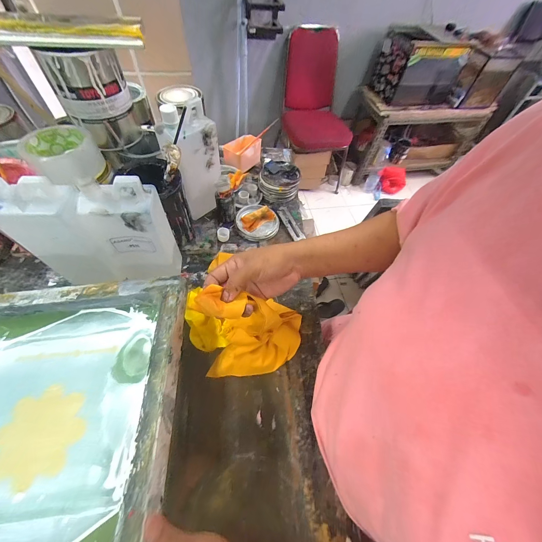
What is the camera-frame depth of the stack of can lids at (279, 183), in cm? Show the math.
Opposite edges: (279, 161), (279, 202)
Physical size parallel to the image plane ~ 10.8 cm
Size in the image = 202 - 161 = 41 px
Focal length ~ 240 px
Depth = focal length * physical size / size in the image = 240 * 10.8 / 41 = 63.2 cm
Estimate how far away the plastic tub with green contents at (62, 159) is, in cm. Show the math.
Opposite edges: (20, 155), (103, 155)
Physical size parallel to the image plane ~ 12.7 cm
Size in the image = 103 - 20 = 83 px
Depth = focal length * physical size / size in the image = 240 * 12.7 / 83 = 36.7 cm
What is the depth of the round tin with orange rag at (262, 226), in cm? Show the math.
Opposite edges: (235, 223), (279, 223)
Physical size parallel to the image plane ~ 10.4 cm
Size in the image = 279 - 235 = 44 px
Depth = focal length * physical size / size in the image = 240 * 10.4 / 44 = 56.7 cm
